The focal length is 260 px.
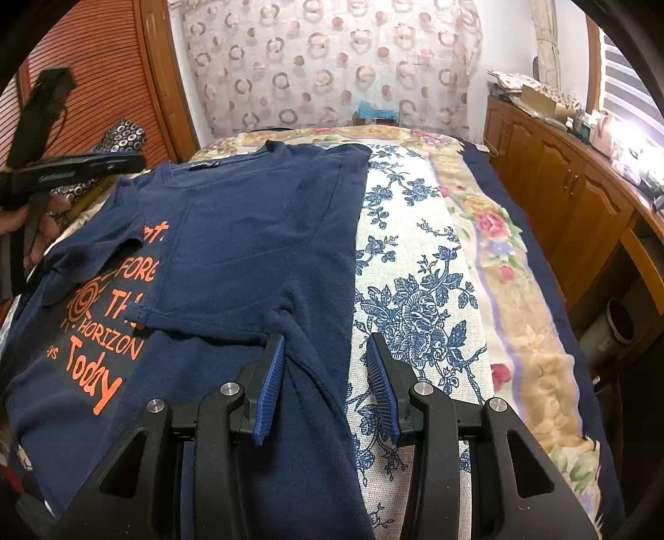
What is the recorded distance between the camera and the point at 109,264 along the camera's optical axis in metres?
0.198

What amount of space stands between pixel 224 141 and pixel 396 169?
4.403 ft

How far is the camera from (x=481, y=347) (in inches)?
4.60

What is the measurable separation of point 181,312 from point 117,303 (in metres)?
0.085

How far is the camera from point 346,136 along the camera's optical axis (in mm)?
1115

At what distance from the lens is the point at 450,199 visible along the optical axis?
0.686 metres

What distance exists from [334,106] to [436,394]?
6.891 ft

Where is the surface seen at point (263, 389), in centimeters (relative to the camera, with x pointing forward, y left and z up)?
(7.9, 2.1, -3.9)

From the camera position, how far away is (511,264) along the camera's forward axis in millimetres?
495

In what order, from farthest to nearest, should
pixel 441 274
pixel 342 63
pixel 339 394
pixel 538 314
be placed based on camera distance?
1. pixel 342 63
2. pixel 538 314
3. pixel 441 274
4. pixel 339 394

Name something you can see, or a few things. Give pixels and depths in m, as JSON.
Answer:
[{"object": "blue floral cloth", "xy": [419, 266], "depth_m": 0.162}, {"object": "navy T-shirt", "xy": [249, 233], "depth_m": 0.192}, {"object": "patterned curtain", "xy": [332, 62], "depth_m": 1.410}]

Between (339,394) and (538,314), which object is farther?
(538,314)

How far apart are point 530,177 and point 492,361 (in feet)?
4.378

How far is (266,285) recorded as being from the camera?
6.03 inches

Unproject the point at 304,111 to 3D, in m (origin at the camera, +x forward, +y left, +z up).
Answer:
(1.732, 0.168, 1.311)

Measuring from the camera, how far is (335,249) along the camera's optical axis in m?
0.167

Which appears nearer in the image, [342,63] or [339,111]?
[342,63]

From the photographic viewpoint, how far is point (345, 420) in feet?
0.320
